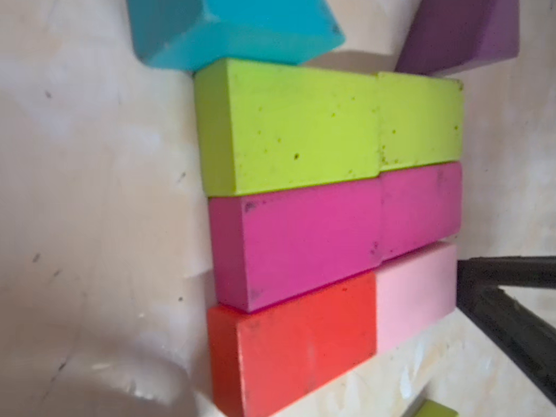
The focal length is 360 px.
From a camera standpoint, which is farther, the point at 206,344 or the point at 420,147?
the point at 420,147

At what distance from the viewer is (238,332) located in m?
0.089

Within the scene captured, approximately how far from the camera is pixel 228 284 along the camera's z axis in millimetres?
95

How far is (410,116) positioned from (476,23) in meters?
0.039

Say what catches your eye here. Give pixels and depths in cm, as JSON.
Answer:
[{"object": "purple wedge", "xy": [462, 13], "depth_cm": 15.4}, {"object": "pink brick", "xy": [412, 296], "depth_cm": 14.7}, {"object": "red-orange brick", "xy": [291, 345], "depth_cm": 10.2}]

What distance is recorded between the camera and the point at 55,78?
0.231ft

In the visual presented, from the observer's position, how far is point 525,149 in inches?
10.73

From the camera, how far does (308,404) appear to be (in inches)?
5.15

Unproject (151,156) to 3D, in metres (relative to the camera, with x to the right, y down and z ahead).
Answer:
(-0.031, -0.012, 0.086)

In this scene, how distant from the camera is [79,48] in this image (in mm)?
74

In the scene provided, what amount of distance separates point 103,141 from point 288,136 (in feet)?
0.152

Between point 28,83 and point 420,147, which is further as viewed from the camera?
point 420,147

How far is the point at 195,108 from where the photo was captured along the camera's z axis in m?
0.094

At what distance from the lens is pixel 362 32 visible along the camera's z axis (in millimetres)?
144

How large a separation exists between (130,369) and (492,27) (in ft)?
0.515

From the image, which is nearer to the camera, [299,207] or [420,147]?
[299,207]

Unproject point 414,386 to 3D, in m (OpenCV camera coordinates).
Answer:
(0.065, 0.082, 0.185)
